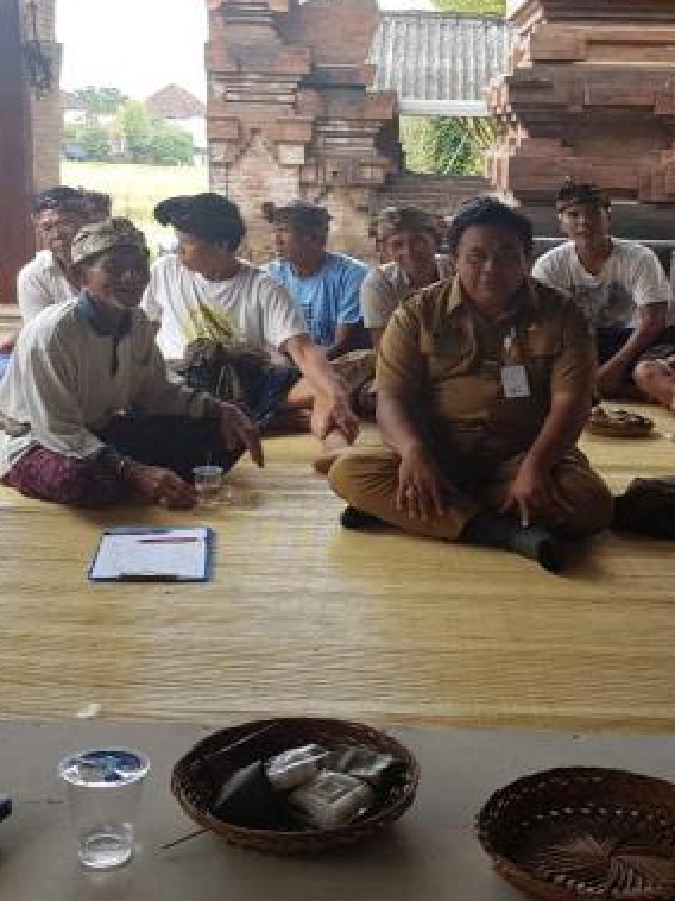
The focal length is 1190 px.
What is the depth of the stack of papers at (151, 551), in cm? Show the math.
Endpoints: (93, 554), (212, 554)
Actual span ≈ 34.0 cm
Span in pixels = 212 − 93 = 119 px
Distance from the camera = focal length × actual span ÷ span in pixels = 1190 × 34.0 ÷ 119 = 340.0 cm
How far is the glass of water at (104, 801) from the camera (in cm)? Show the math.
Endpoints: (104, 747), (104, 871)
Actual span ≈ 15.1 cm
Span in pixels = 871 − 747 = 124 px
Distance from the camera = focal length × actual span ÷ span in pixels = 1190 × 15.1 ÷ 124 = 144.9 cm
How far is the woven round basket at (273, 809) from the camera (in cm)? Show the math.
Endpoints: (170, 784), (418, 784)
Actual span ≈ 32.9 cm
Span in pixels = 418 − 170 = 248 px
Distance from the camera = focal length × actual span ÷ span in pixels = 1190 × 32.9 ÷ 248 = 157.9 cm
